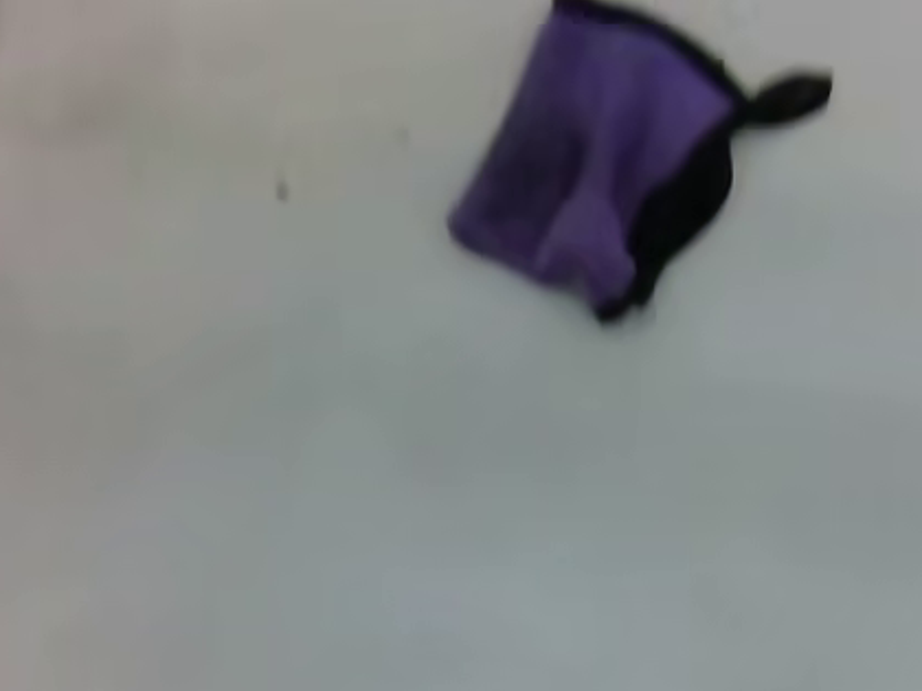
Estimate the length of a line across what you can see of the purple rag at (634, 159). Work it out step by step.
Physical span ≈ 9.3 cm
Edge pixels: (511, 101), (723, 201)
Span in pixels = √((723 - 511)² + (201 - 101)²) = 234 px
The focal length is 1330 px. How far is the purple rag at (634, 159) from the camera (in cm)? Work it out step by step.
Depth = focal length × physical span / span in pixels = 1330 × 9.3 / 234 = 52.9 cm
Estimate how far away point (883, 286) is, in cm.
50.4
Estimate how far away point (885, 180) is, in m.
0.518
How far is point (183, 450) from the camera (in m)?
0.503
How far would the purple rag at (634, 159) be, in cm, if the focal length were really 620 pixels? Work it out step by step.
Depth = focal length × physical span / span in pixels = 620 × 9.3 / 234 = 24.6 cm
